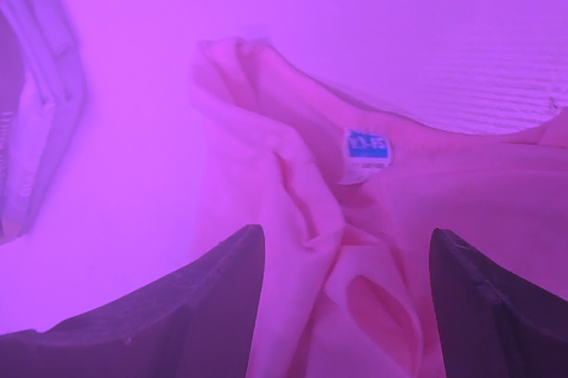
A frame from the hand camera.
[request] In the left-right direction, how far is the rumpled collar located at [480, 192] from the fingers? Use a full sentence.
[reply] The off-center distance of the rumpled collar located at [480, 192] from the gripper centerline is 2.0 inches right.
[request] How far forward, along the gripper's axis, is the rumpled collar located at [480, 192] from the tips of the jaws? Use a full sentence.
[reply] In the pointing direction, the distance still to close between the jaws and the rumpled collar located at [480, 192] is 1.4 inches.
